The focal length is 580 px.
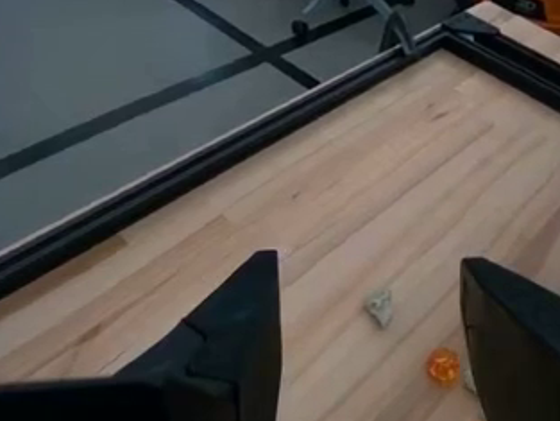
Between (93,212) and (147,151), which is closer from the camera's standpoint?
(93,212)

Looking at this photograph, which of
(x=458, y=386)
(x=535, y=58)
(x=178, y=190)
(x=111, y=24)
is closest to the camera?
(x=458, y=386)

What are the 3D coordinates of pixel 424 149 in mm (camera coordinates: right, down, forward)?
(155, -65, 604)

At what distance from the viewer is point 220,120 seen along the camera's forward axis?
6.492 feet

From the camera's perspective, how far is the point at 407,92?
2.226ft

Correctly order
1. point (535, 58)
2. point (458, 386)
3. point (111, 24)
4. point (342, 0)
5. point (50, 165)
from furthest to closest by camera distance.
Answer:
point (342, 0) > point (111, 24) > point (50, 165) > point (535, 58) > point (458, 386)

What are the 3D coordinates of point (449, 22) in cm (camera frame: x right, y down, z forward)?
(23.3, -25.8, 76.4)

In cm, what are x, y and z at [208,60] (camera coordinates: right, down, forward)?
(-26.6, -57.1, 222.4)

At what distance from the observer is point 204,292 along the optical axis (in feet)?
1.496

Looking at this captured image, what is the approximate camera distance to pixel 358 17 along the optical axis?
8.510 ft

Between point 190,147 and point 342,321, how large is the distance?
148.4cm

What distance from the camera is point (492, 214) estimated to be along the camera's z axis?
0.544 metres

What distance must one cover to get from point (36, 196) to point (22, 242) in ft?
4.270

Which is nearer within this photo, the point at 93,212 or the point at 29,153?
the point at 93,212

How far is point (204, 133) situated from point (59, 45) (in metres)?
0.711

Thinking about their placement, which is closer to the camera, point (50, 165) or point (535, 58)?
point (535, 58)

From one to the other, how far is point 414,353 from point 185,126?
5.270ft

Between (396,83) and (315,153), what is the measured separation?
17.8cm

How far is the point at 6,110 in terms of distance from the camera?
6.250 ft

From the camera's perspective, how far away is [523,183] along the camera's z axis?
1.904ft

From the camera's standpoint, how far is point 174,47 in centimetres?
225.7

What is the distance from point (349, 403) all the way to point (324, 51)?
2.120m

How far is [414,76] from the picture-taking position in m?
0.703
